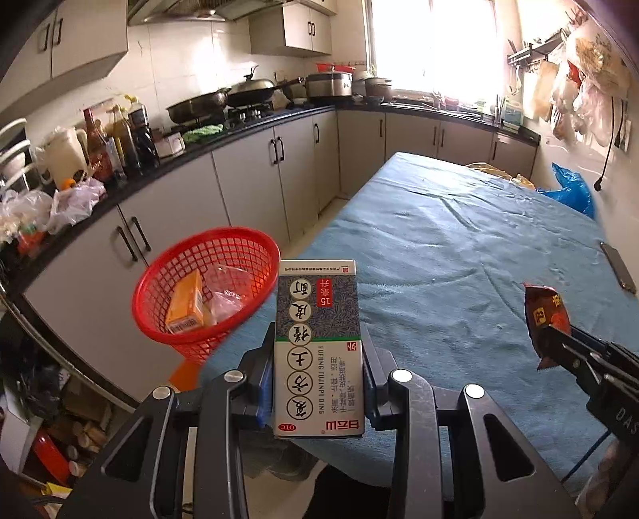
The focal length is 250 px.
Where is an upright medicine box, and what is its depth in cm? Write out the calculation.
Pixel: (318, 347)
Edge pixels: (274, 348), (361, 348)
Size in the image = 361 - 274 = 87 px
Physical size ≈ 3.4 cm
Distance = focal length × physical size / size in the image = 250 × 3.4 / 87 = 9.8 cm
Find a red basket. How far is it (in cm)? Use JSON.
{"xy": [208, 296], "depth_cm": 33.0}
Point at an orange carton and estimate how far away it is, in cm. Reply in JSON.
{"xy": [186, 306], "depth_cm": 27.8}
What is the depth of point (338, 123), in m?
1.56
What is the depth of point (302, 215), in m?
1.50
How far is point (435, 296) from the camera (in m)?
0.24
